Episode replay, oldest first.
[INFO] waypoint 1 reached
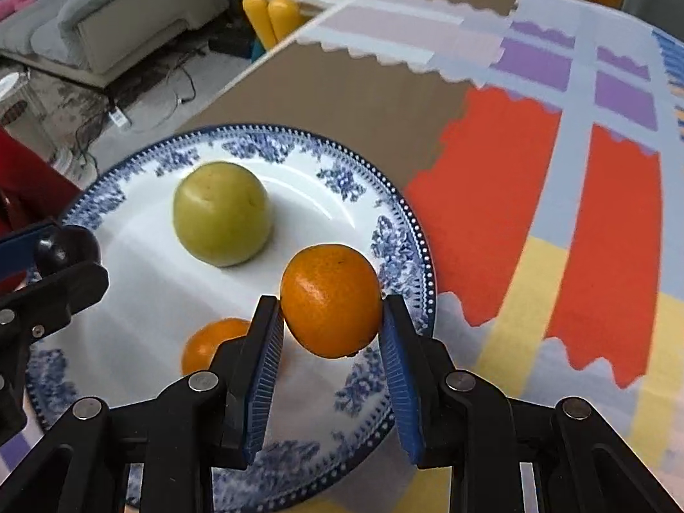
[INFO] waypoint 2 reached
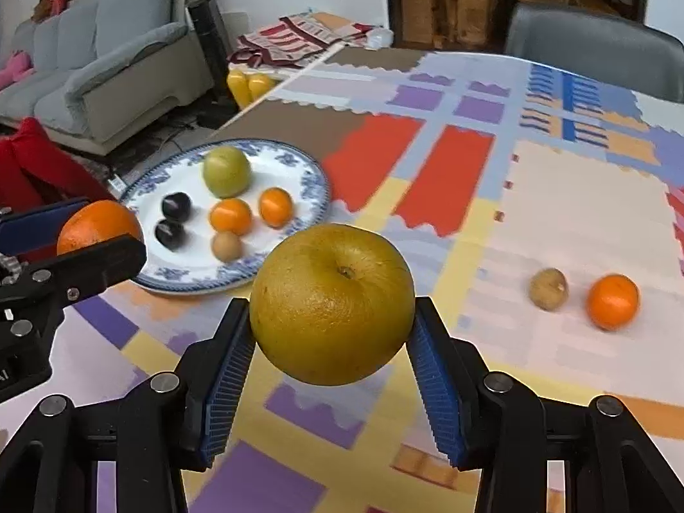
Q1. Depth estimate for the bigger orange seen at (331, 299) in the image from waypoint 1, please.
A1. Roughly 10.3 centimeters.

